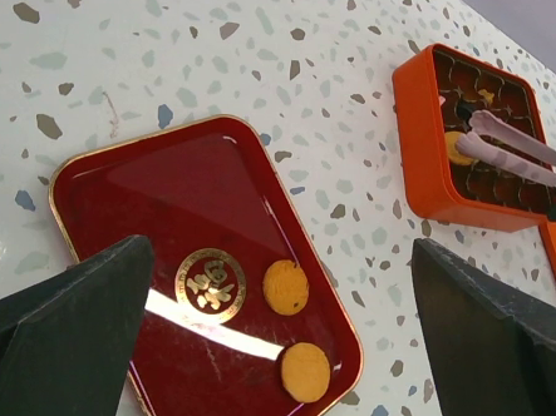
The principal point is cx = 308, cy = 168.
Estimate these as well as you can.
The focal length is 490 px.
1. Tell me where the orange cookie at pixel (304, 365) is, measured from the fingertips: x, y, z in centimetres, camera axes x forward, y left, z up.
(22.1, -0.5, -12.5)
